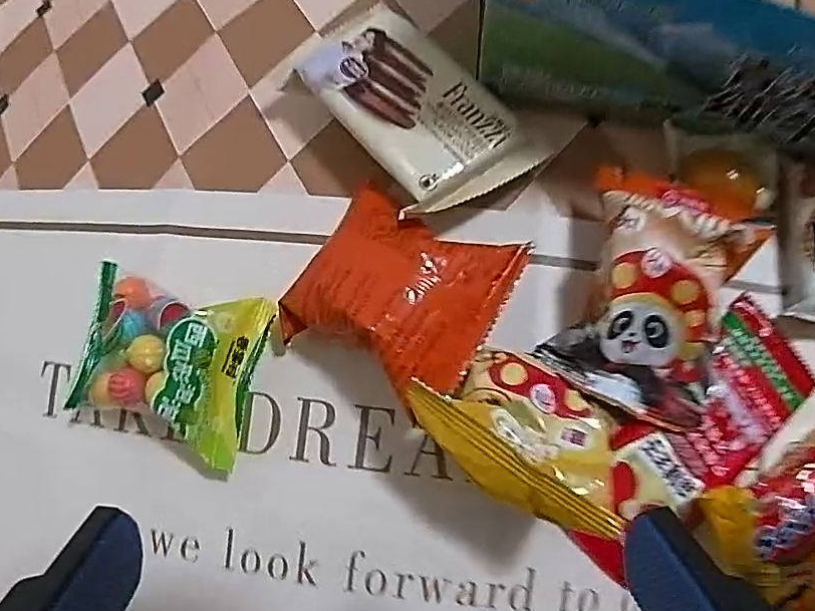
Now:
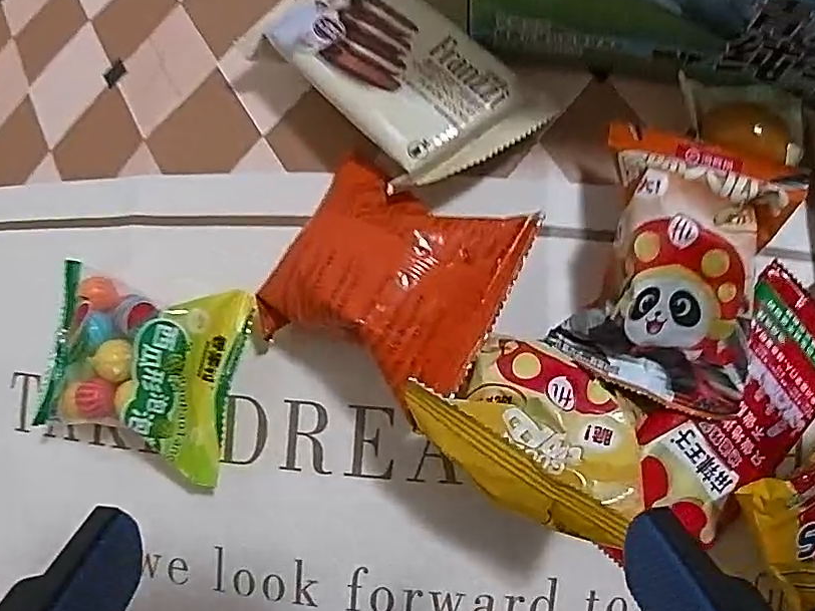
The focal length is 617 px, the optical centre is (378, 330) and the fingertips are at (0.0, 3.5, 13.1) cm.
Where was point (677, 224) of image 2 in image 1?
[651, 257]
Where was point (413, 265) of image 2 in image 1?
[419, 282]
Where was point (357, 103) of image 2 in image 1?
[376, 138]
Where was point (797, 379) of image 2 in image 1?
[759, 399]
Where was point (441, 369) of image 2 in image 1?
[439, 374]
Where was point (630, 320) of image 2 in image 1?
[607, 339]
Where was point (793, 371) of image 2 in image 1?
[756, 392]
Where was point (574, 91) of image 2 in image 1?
[569, 135]
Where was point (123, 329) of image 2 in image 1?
[156, 326]
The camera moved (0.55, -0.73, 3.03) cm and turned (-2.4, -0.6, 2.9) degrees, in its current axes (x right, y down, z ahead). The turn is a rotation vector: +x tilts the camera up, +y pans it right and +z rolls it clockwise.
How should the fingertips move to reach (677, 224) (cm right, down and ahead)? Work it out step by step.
In image 1: (651, 257)
Lens distortion: too large to triangulate
Depth ≈ 19.6 cm
Right of the camera ≈ 10.5 cm
Down from the camera ≈ -3.7 cm
From the fingertips = (right, down, depth) - fingertips = (10.5, -3.7, 19.6) - (0.0, 3.5, 13.1) = (10.5, -7.2, 6.5) cm
Between the fingers? no
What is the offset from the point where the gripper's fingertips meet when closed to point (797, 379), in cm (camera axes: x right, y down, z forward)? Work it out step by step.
In image 1: (759, 399)
Lens distortion: too large to triangulate
Depth ≈ 21.1 cm
Right of the camera ≈ 17.3 cm
Down from the camera ≈ 2.0 cm
From the fingertips = (right, down, depth) - fingertips = (17.3, 2.0, 21.1) - (0.0, 3.5, 13.1) = (17.3, -1.5, 8.0) cm
Between the fingers? no
